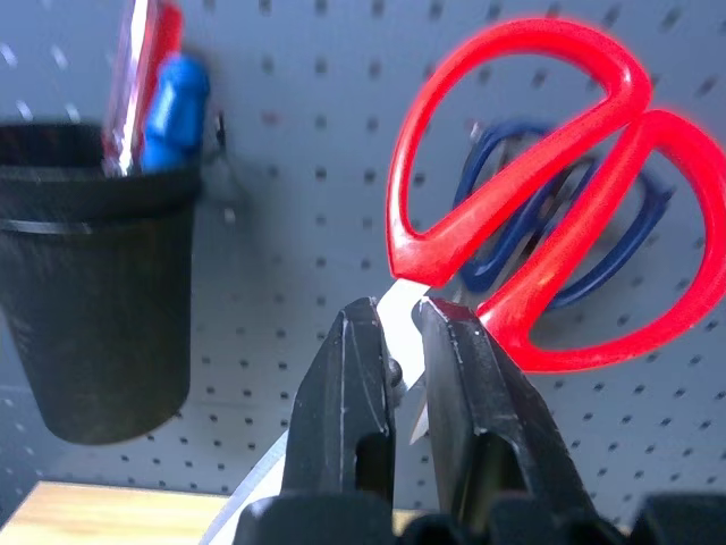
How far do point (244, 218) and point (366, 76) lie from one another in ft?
0.317

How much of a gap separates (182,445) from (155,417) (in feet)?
0.532

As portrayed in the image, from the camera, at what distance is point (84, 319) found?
16.5cm

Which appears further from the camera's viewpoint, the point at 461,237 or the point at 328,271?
the point at 328,271

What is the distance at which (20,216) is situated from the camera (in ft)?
0.470

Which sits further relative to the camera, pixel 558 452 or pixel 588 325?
pixel 588 325

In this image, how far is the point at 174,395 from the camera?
206mm

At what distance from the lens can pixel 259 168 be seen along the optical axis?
0.754 feet

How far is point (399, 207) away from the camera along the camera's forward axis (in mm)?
121

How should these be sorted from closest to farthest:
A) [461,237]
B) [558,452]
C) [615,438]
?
[558,452] → [461,237] → [615,438]

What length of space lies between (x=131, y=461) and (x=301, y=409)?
35.1 cm

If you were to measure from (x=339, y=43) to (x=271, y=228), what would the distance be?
0.099 m

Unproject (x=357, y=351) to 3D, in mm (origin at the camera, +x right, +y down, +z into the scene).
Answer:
(-1, 13, 78)

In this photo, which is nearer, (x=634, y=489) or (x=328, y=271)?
(x=328, y=271)

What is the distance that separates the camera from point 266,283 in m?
0.260

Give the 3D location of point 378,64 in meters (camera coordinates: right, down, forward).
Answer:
(0.008, -0.098, 0.205)

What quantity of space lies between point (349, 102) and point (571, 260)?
0.462 ft

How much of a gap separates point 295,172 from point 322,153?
1.7 centimetres

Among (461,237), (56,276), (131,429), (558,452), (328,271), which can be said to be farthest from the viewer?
(328,271)

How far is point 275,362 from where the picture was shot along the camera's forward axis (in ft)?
0.946

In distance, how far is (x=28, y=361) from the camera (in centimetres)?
17.6

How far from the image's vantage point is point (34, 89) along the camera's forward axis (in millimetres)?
213

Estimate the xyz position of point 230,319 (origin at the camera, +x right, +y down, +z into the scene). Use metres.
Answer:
(-0.080, 0.026, 0.273)
